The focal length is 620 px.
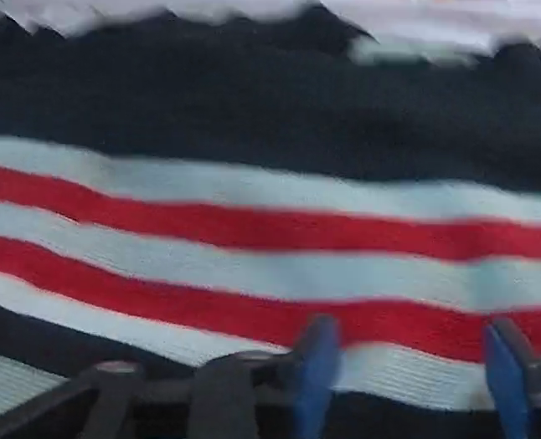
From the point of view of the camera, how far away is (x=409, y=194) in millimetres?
201

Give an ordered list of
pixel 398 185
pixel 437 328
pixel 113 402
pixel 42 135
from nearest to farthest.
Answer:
pixel 113 402 < pixel 437 328 < pixel 398 185 < pixel 42 135

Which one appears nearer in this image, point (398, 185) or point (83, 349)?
point (83, 349)

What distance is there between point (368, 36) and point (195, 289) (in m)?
0.170

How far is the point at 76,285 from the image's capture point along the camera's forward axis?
0.635ft

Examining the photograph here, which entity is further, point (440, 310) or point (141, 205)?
point (141, 205)

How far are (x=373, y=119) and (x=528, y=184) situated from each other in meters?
0.063

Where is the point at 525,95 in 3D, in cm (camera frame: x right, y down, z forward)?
(10.1, -5.0, 23.0)

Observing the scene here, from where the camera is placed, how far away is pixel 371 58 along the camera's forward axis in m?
0.274

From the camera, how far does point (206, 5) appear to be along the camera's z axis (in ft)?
1.121

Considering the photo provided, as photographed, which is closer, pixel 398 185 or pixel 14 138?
pixel 398 185

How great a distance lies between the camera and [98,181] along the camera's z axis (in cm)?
22.9

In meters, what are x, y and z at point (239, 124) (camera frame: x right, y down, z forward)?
(-0.013, -0.037, 0.242)

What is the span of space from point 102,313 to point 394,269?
3.52 inches

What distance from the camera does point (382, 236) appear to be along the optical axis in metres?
0.190

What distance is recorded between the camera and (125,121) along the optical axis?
256 mm

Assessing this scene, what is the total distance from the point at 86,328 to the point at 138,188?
0.201ft

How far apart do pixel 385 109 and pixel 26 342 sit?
153mm

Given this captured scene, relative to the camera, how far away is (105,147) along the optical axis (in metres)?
0.244

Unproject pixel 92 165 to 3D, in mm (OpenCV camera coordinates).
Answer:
(-70, -20, 237)

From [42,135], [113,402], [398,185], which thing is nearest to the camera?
[113,402]

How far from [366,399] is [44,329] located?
0.099m

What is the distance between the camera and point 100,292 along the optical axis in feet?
0.626
